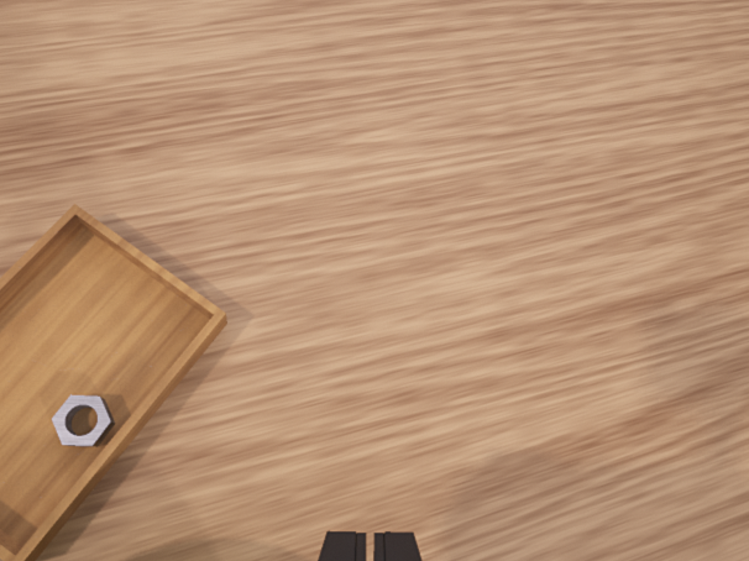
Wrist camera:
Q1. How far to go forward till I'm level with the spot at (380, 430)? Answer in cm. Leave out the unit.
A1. 13.0

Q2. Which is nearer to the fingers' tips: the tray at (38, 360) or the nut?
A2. nut

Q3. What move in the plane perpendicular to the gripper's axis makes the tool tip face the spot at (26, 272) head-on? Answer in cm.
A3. left 14.4, then up 5.3

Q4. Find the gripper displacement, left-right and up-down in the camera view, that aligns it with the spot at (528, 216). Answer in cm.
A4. right 8.2, then up 7.3

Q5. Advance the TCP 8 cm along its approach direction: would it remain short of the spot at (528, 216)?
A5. Yes

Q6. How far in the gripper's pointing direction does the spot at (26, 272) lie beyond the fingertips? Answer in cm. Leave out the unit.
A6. 11.9

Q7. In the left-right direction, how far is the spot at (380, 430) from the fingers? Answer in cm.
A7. right 0.4

